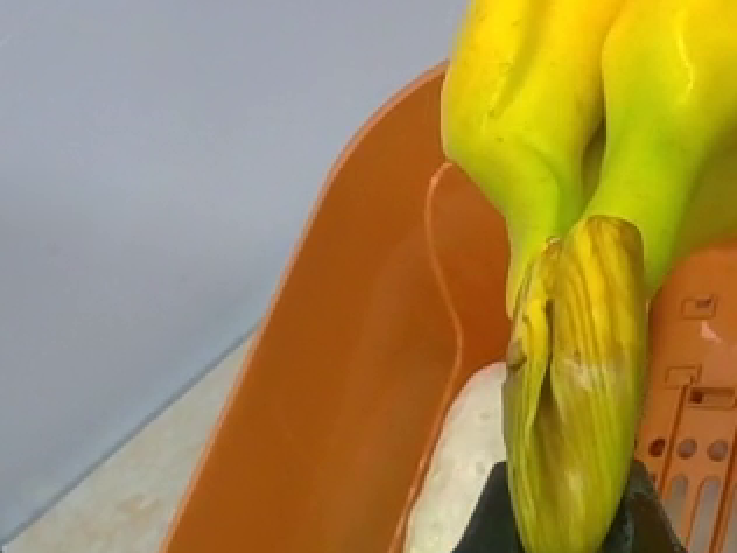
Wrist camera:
<question>Which of pixel [311, 437] and pixel [8, 390] is the camera farther from?</question>
<answer>pixel [8, 390]</answer>
<question>How far is pixel [302, 250] from me, looking through this camera? Report lengths in centimeters. A rough figure will do.</question>
<answer>45 centimetres</answer>
<question>Tell me the distance from the camera to pixel [241, 262]. Report lengths in centimeters. A rough figure will do.</question>
<answer>76 centimetres</answer>
<question>Ranking pixel [180, 365] and pixel [180, 50] by distance from the camera, which comes out farther?</question>
<answer>pixel [180, 365]</answer>
